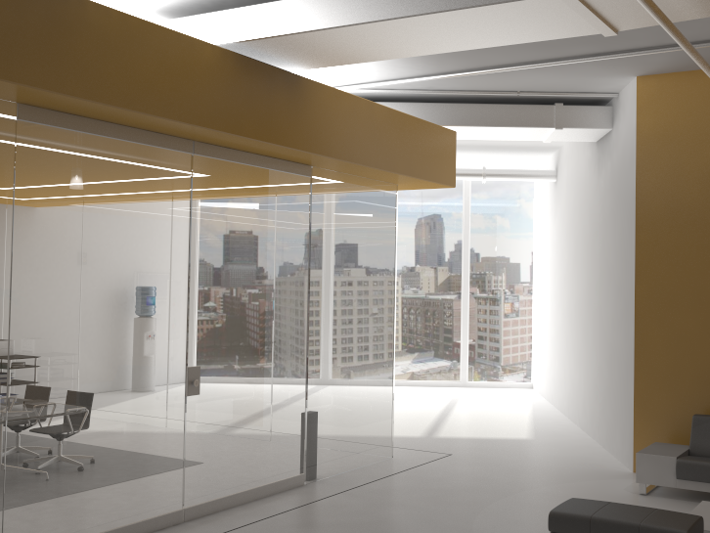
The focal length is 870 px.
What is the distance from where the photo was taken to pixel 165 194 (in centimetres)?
736

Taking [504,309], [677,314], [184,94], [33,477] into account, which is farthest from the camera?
[504,309]

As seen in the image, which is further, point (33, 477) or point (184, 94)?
point (184, 94)

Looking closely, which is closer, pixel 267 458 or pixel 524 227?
pixel 267 458

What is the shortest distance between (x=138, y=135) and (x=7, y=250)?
150 centimetres

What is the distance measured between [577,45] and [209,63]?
12.3 ft

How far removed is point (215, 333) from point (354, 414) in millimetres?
2460

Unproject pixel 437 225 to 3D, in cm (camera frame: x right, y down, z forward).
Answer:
(171, -85, 1788)

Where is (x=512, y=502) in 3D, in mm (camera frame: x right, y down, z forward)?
(1518, 2263, 8274)

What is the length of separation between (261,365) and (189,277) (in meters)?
1.28

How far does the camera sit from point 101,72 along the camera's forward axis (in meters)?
6.17

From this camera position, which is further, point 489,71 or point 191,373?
point 489,71

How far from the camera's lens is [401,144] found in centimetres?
958

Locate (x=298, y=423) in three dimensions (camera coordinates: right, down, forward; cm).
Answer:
(-57, 160, 889)

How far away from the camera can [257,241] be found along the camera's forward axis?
8.34 meters

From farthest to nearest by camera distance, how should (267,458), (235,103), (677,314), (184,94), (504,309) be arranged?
(504,309) → (677,314) → (267,458) → (235,103) → (184,94)

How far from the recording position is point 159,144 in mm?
7291

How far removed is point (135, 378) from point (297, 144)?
255 centimetres

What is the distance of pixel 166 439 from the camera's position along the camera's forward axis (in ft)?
24.2

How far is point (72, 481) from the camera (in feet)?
21.7

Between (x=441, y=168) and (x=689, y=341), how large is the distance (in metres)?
3.47

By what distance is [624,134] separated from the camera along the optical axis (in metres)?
10.2

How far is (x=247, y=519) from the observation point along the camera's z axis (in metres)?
7.63
